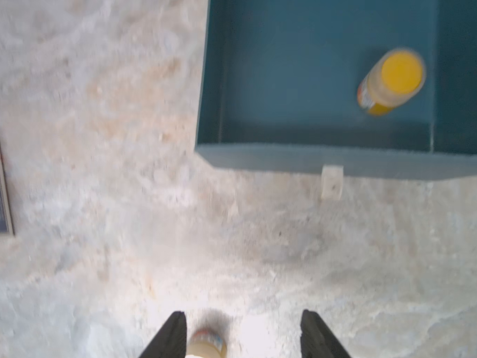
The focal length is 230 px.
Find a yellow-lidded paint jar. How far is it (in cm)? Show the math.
Pixel: (393, 81)
Edges: (375, 65), (408, 99)
Apparent size = sqrt((408 - 375)**2 + (99 - 65)**2) = 47 px
Actual size ~ 3.3 cm
Distance from the camera = focal length * actual size / apparent size = 230 * 3.3 / 47 = 16.1 cm
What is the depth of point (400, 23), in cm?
20.2
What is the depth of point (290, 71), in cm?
20.7
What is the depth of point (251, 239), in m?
0.198
